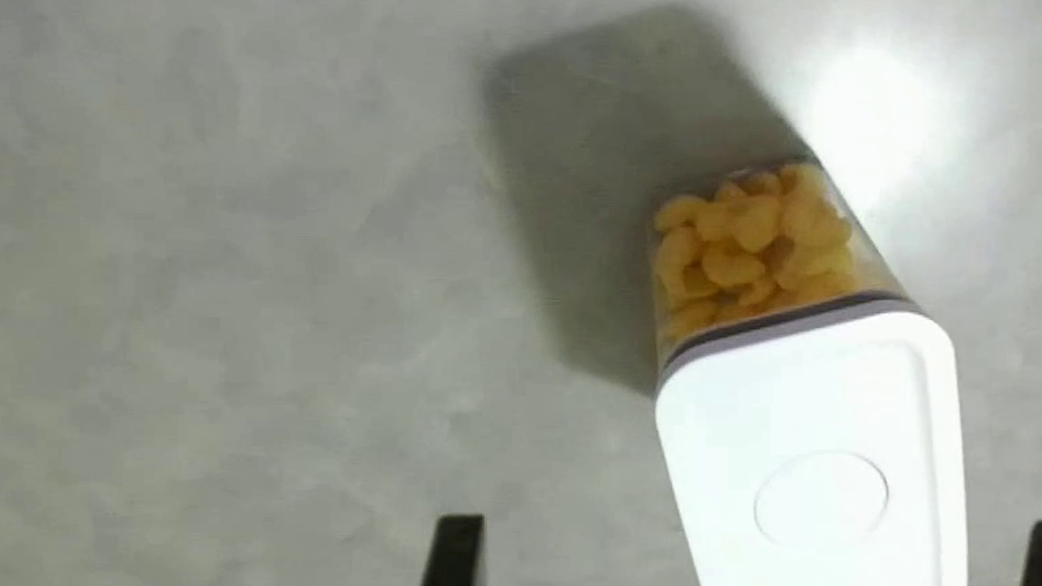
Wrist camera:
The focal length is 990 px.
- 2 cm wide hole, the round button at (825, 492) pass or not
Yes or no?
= no
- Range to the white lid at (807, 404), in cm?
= 35.3
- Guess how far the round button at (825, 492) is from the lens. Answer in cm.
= 37.8
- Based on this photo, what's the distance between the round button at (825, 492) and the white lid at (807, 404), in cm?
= 4.3
